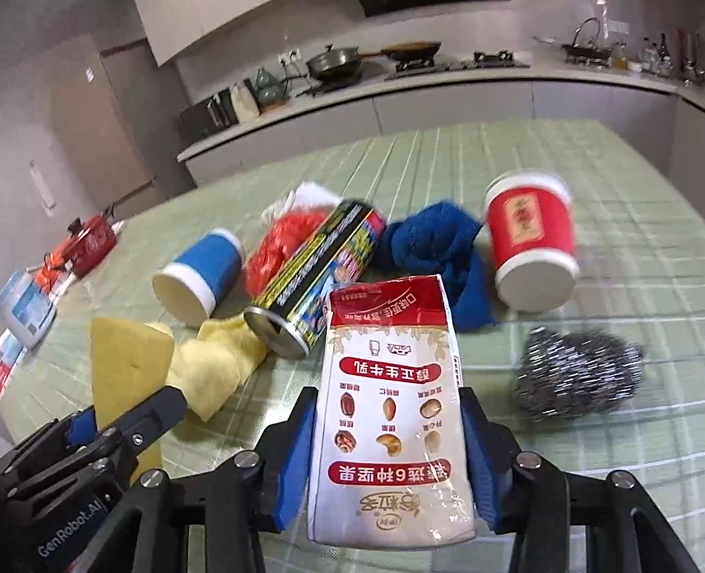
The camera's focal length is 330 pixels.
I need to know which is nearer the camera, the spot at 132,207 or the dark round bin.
Dark round bin not visible
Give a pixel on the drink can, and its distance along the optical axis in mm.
317,288, 208 mm
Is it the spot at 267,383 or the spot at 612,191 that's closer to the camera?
The spot at 267,383
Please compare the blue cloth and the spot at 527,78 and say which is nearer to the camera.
The blue cloth
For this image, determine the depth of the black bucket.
Not in this picture
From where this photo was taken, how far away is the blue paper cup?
260 mm
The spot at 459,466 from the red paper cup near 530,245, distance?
131 mm
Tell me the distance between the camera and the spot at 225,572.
40 mm
